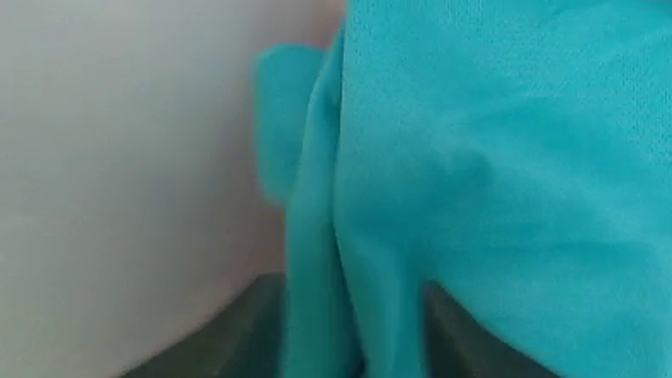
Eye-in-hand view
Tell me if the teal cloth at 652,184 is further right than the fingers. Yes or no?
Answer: yes
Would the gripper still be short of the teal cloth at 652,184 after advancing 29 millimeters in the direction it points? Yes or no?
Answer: yes
